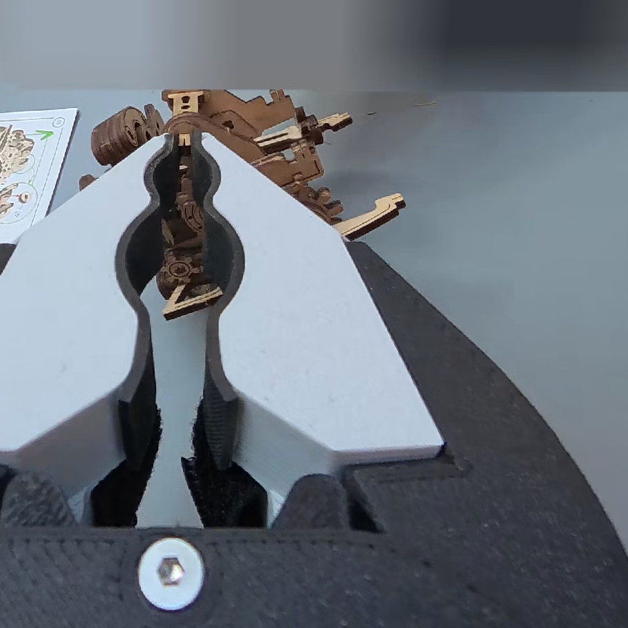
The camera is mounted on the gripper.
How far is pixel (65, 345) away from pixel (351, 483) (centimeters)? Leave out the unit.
4.0
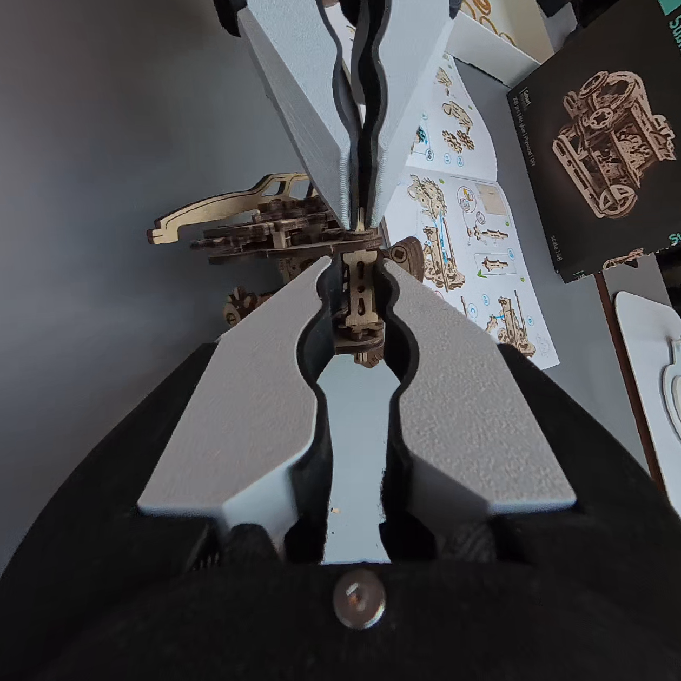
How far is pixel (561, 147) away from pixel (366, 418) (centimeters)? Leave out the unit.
29.8
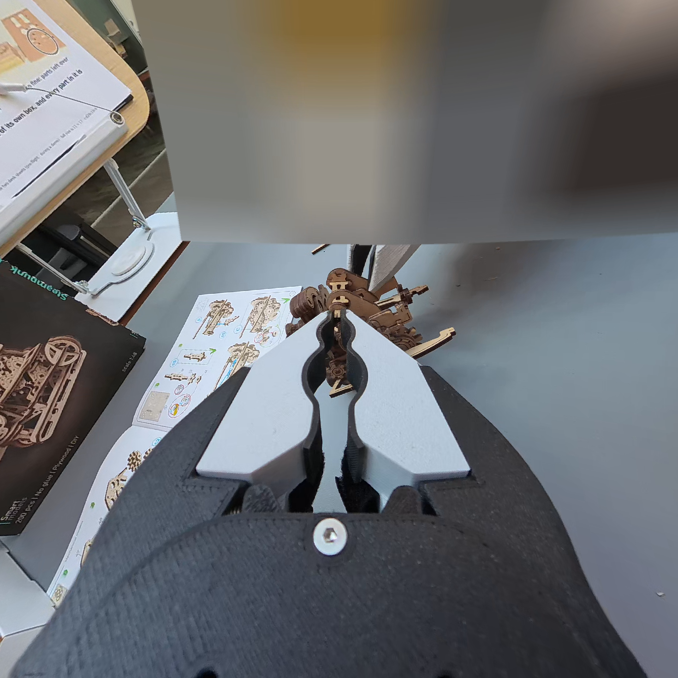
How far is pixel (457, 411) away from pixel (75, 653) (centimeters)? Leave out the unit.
8.3
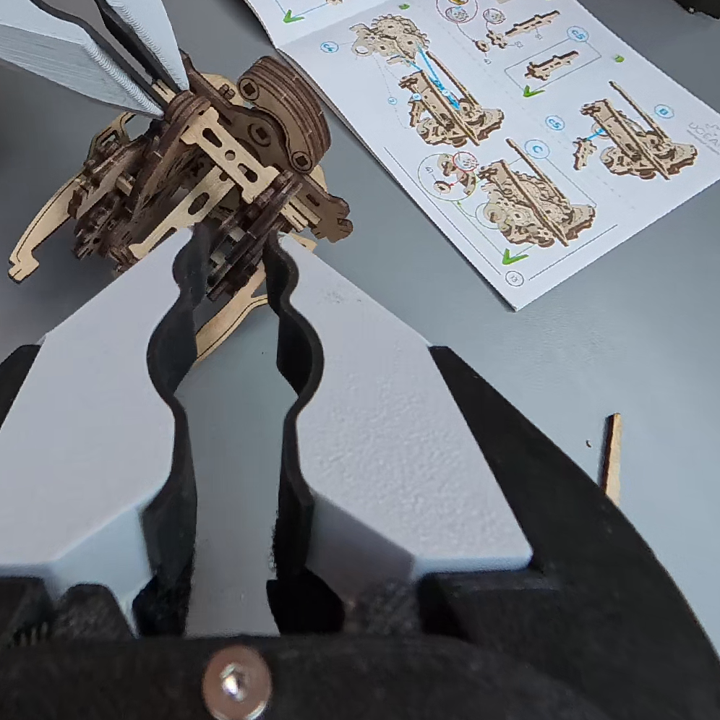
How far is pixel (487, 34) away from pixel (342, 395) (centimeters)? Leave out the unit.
24.4
